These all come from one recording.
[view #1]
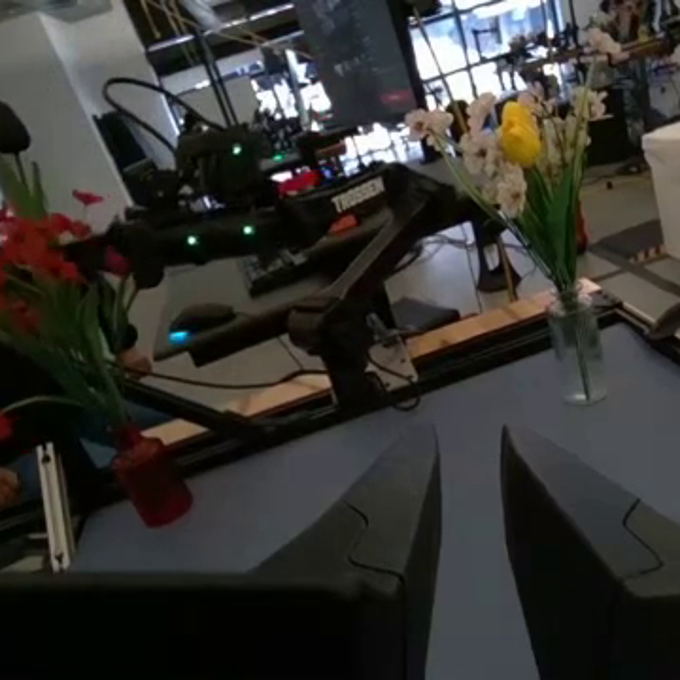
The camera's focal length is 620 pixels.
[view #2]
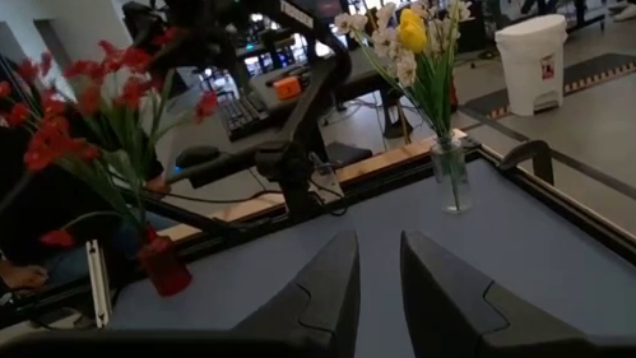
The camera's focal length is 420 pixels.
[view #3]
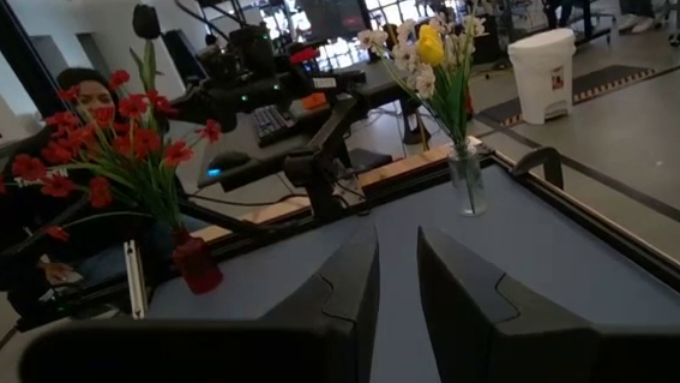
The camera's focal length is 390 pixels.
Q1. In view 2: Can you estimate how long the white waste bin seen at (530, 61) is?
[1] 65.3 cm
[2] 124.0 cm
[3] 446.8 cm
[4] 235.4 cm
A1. 1

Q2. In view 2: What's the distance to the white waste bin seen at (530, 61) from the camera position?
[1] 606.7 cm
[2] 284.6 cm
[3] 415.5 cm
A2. 2

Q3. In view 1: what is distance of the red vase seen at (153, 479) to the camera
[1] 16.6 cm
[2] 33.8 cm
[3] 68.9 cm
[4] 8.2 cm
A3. 3

